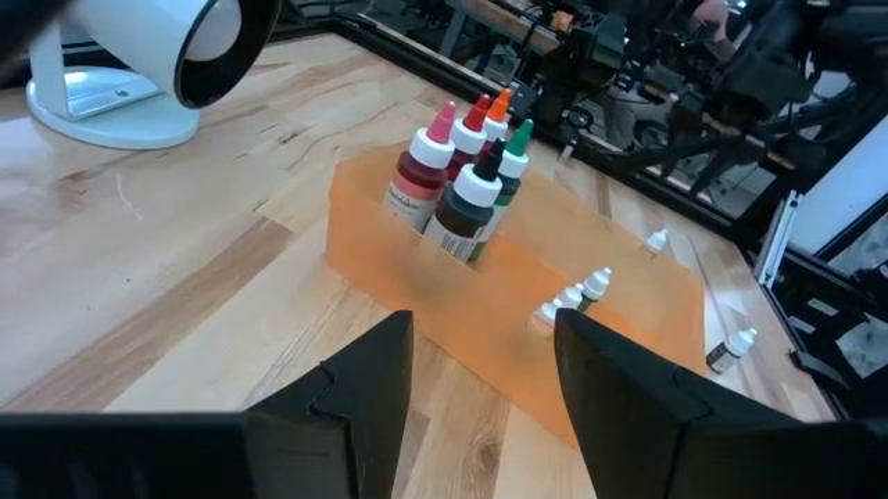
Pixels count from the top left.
gripper to the small bottle at <729, 352> move?? left right up down fwd back
Report lengths in cm.
right: 24.3; down: 16.6; forward: 25.2
